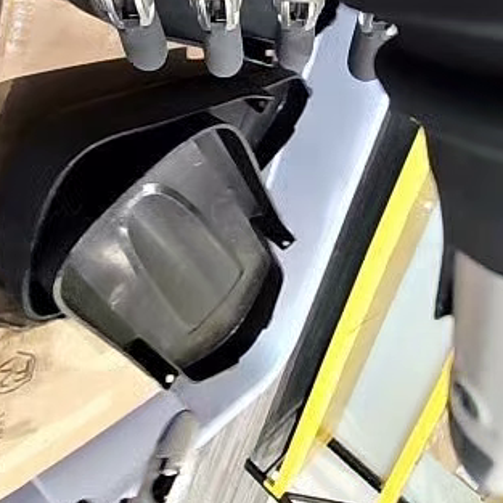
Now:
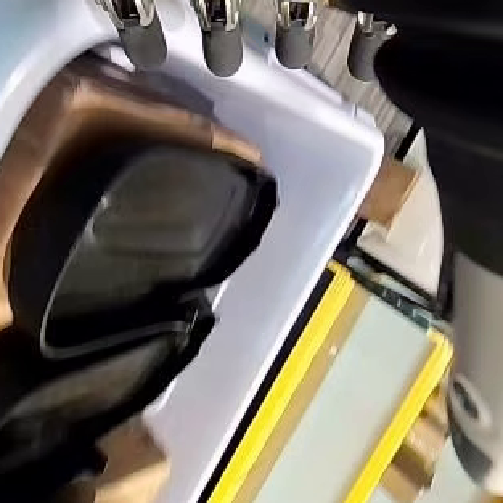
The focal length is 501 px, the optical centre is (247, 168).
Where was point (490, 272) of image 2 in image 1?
on the gripper
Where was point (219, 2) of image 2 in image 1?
on the gripper
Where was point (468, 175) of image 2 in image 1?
on the gripper
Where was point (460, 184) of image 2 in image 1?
on the gripper
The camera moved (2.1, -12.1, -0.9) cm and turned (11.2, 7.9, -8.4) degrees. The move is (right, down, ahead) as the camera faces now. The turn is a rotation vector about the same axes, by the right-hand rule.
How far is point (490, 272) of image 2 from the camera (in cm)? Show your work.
Match in image 1: it moves with the camera, so can't triangulate
Depth: about 6.8 cm
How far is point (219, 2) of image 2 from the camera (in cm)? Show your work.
Match in image 1: it moves with the camera, so can't triangulate
Depth: about 14.8 cm
